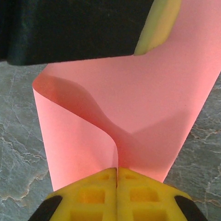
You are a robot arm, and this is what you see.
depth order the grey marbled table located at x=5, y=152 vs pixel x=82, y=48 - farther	grey marbled table located at x=5, y=152
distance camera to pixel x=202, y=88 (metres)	0.089
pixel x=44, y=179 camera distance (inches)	4.7
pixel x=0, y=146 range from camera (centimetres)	13.7
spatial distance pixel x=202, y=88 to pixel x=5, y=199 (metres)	0.148
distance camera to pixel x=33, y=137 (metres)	0.127
